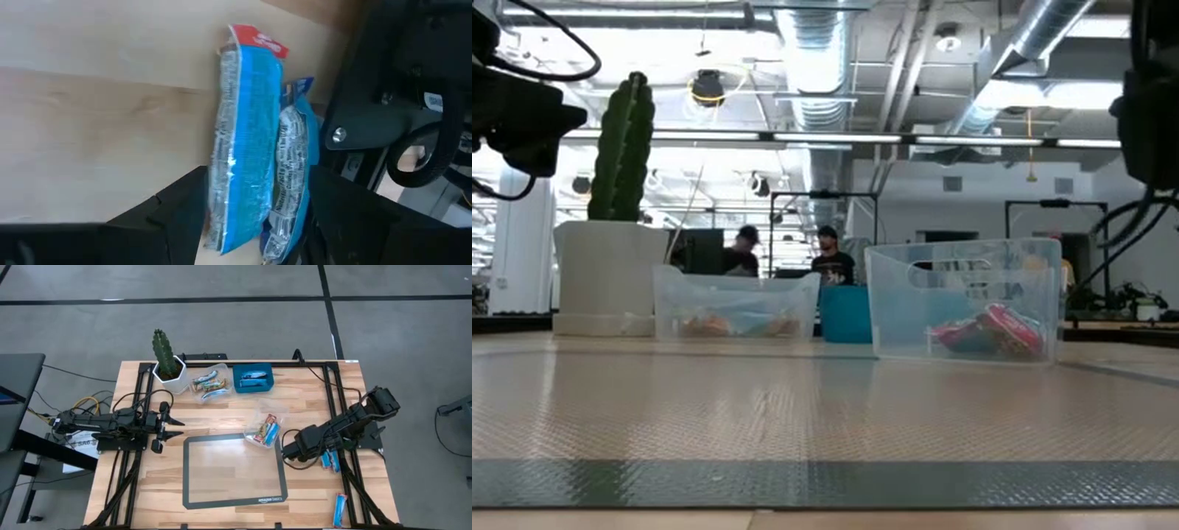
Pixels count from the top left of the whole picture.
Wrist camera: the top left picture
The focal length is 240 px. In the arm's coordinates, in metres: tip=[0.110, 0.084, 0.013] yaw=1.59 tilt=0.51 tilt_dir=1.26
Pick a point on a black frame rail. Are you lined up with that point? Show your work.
Black frame rail: pixel (369, 96)
Where the gripper would land: (250, 162)
Gap right in the picture ≈ 0.081 m
Gap up in the picture ≈ 0.019 m
Picture right, in the arm's axes = (cos(yaw), sin(yaw)) = (cos(1.59), sin(1.59)) = (-0.019, 1.000)
Picture up, in the arm's axes = (-sin(yaw), cos(yaw)) = (-1.000, -0.019)
Move = gap right * picture right + gap up * picture up = 0.081 * (-0.019, 1.000) + 0.019 * (-1.000, -0.019) = (-0.021, 0.081) m
Target = tip + move = (0.110, 0.084) + (-0.021, 0.081) = (0.089, 0.165) m
Length of the move = sqrt((-0.021)^2 + 0.081^2) = 0.084 m
Lined up (within 0.02 m)? 0.084 >= 0.02, so no
